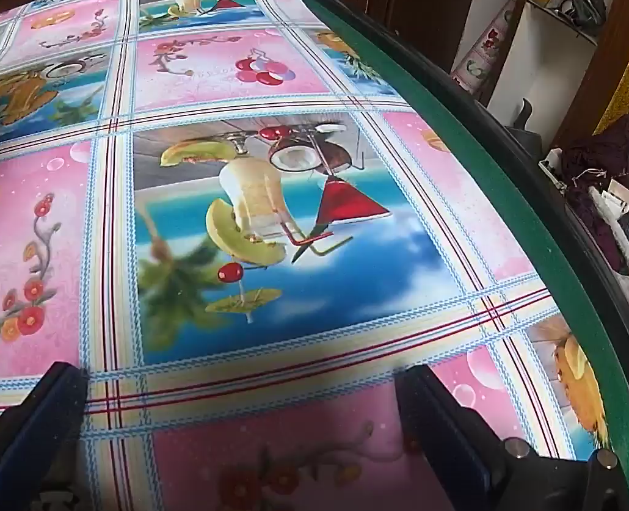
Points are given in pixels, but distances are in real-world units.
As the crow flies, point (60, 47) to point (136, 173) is 22 cm.
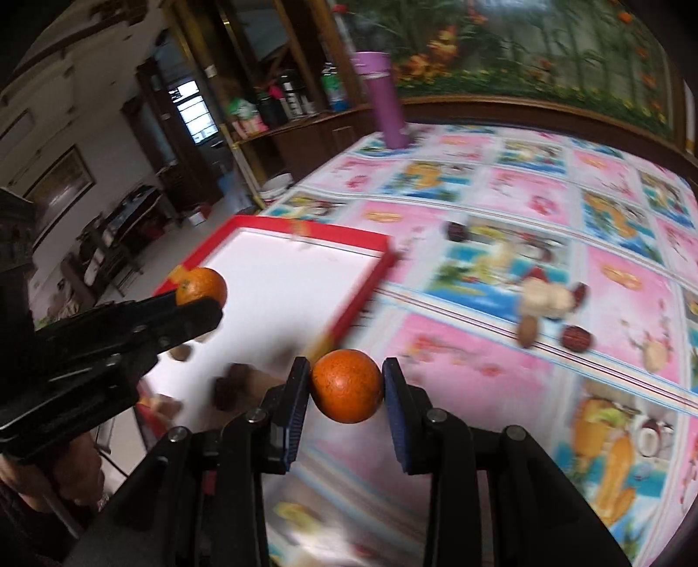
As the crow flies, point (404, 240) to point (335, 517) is 26 cm.
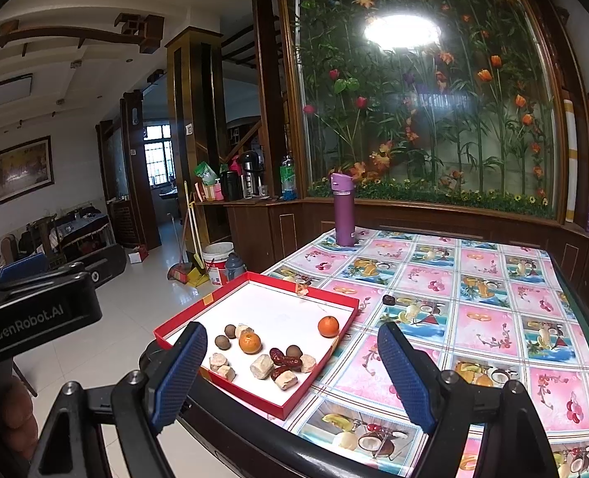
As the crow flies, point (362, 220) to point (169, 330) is 137 cm.
